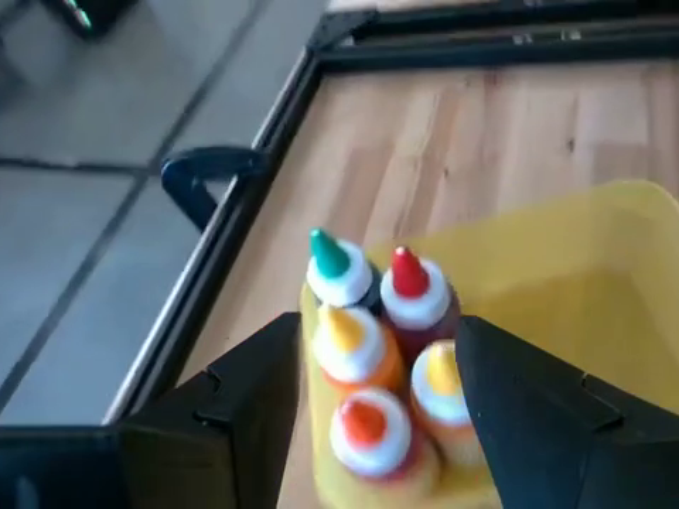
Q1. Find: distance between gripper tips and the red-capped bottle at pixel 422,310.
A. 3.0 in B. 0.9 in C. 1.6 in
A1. A.

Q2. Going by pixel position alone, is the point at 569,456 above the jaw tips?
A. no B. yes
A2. A.

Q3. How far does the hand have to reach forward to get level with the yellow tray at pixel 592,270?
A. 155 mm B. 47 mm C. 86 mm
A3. A.

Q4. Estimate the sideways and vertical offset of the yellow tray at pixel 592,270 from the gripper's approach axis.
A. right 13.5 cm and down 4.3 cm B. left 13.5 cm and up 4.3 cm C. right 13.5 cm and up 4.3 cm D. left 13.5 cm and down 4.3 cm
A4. A.

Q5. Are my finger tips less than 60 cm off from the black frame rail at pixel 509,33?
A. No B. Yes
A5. B.

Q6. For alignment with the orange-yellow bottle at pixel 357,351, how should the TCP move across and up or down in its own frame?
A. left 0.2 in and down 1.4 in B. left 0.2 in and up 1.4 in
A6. A.

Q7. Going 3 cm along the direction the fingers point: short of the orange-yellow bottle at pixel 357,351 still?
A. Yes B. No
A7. A.

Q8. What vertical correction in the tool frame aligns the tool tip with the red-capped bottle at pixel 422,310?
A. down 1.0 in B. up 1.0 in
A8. A.

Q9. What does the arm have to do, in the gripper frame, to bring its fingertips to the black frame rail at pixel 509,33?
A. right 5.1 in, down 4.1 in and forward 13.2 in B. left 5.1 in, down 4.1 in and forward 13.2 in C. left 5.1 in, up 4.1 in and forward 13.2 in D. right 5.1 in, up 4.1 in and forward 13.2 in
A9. D.

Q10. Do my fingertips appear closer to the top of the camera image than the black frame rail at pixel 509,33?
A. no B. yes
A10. A.

